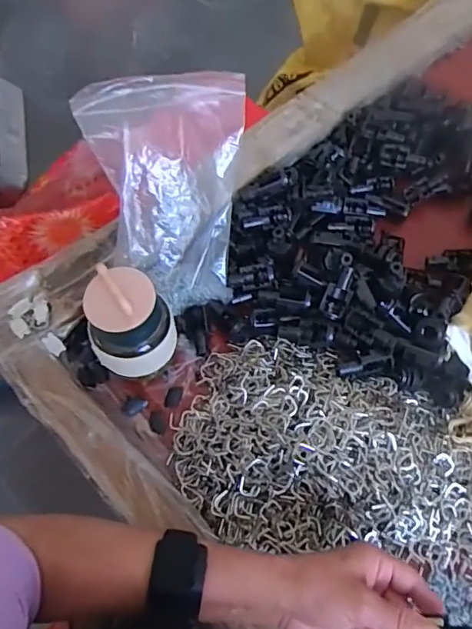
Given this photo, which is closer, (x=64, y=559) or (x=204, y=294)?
(x=64, y=559)

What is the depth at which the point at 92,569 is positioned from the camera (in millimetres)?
319

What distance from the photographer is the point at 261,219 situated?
1.794 ft

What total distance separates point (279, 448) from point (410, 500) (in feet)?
0.39

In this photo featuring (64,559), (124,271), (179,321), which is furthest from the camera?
(179,321)

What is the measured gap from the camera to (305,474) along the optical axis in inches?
16.48

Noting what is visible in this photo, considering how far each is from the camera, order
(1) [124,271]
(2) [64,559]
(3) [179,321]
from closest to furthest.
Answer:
(2) [64,559], (1) [124,271], (3) [179,321]

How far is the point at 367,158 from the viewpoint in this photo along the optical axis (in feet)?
2.00

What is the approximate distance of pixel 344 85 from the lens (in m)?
0.65

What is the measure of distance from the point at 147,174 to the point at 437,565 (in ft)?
1.40

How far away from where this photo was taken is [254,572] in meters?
0.33

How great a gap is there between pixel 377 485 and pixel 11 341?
14.89 inches

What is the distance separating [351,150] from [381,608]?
19.40 inches

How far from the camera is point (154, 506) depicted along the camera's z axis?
0.42 metres

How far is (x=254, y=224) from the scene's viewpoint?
0.54 meters

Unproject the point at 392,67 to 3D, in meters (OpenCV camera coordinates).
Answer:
(0.218, -0.344, 0.688)

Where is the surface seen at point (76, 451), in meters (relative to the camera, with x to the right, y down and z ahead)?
(-0.146, 0.125, 0.452)

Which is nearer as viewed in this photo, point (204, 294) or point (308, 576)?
point (308, 576)

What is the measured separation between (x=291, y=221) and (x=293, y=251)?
0.04m

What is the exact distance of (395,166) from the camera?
602mm

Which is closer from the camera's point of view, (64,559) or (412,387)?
(64,559)

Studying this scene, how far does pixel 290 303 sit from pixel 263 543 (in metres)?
0.22

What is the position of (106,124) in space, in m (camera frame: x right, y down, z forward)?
(-0.118, -0.173, 0.450)
